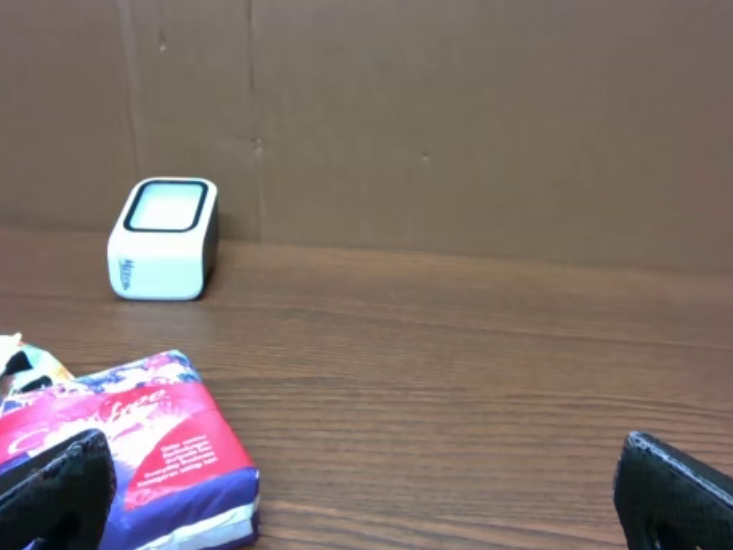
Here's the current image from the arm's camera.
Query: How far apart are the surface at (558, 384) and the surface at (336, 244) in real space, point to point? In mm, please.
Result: around 328 mm
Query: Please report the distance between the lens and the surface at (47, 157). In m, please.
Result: around 0.627 m
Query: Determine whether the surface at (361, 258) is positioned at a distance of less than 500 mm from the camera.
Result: no
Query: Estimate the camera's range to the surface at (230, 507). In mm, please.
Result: around 258 mm
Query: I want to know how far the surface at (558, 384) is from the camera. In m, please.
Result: around 0.416 m
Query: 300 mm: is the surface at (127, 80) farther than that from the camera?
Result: yes
